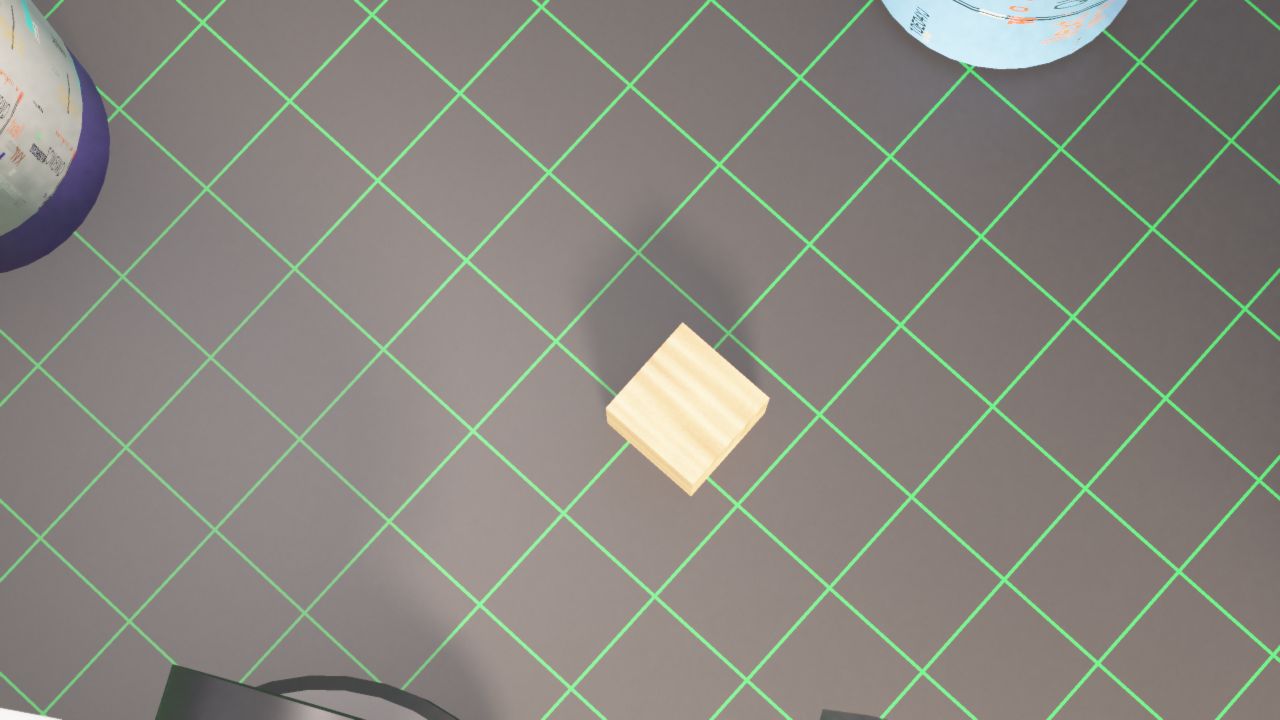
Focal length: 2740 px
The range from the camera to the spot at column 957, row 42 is 77.6cm.
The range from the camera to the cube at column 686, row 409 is 75.2cm.
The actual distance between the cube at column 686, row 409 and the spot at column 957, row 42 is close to 13.1cm.
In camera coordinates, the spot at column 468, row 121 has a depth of 79.7cm.
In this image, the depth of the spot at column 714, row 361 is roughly 75.4cm.
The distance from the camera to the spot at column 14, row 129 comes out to 69.5cm.
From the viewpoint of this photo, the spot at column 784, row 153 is 79.5cm away.
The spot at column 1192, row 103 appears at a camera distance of 79.7cm.
